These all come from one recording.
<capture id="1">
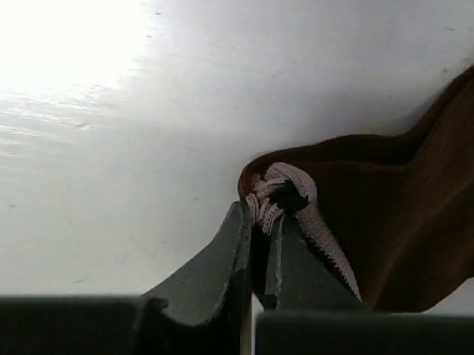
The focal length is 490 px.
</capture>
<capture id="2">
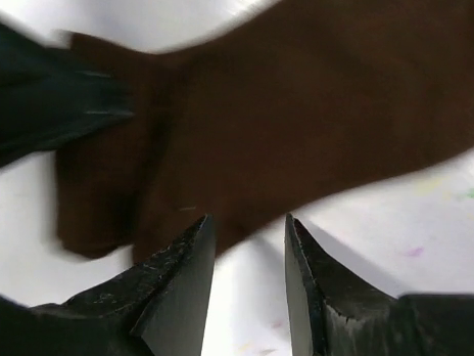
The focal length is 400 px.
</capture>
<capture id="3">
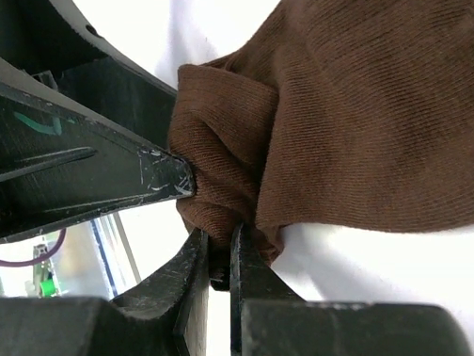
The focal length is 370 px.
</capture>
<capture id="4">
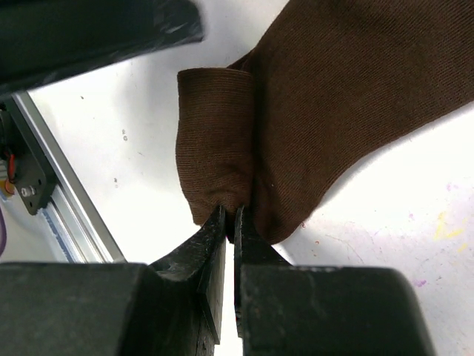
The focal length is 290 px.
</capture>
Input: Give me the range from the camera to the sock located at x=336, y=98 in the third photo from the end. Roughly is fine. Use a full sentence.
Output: Looking through the camera, the sock located at x=336, y=98 in the third photo from the end is about 15cm away.
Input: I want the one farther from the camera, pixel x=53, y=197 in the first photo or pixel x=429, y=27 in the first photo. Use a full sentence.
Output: Measured from the camera, the farther of pixel x=53, y=197 in the first photo and pixel x=429, y=27 in the first photo is pixel x=53, y=197 in the first photo.
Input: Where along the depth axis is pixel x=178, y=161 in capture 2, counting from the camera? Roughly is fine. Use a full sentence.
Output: The distance between the camera and pixel x=178, y=161 in capture 2 comes out to 17cm.
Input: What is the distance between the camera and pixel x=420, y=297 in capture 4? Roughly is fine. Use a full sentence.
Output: Pixel x=420, y=297 in capture 4 is at a depth of 13cm.
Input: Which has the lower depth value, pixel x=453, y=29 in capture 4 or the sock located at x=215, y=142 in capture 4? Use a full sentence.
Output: In the depth comparison of pixel x=453, y=29 in capture 4 and the sock located at x=215, y=142 in capture 4, the closer one is pixel x=453, y=29 in capture 4.
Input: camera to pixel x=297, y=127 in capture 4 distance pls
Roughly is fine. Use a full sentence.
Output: Pixel x=297, y=127 in capture 4 has a depth from the camera of 14cm.
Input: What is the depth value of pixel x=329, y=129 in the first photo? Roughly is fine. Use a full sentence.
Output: Pixel x=329, y=129 in the first photo has a depth from the camera of 15cm.
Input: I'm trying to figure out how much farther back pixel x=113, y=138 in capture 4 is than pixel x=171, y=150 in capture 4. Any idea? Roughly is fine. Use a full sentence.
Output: The distance from the camera to pixel x=113, y=138 in capture 4 minus the distance to pixel x=171, y=150 in capture 4 comes out to 3cm.
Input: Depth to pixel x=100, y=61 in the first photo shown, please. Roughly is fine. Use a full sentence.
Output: Pixel x=100, y=61 in the first photo shown sits 14cm from the camera.
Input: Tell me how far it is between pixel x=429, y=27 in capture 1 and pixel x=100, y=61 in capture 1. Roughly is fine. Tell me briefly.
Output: Straight-line distance, pixel x=429, y=27 in capture 1 to pixel x=100, y=61 in capture 1: 9cm.
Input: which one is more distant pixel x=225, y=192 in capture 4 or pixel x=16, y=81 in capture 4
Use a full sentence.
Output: Of pixel x=225, y=192 in capture 4 and pixel x=16, y=81 in capture 4, the more distant from the viewpoint is pixel x=225, y=192 in capture 4.
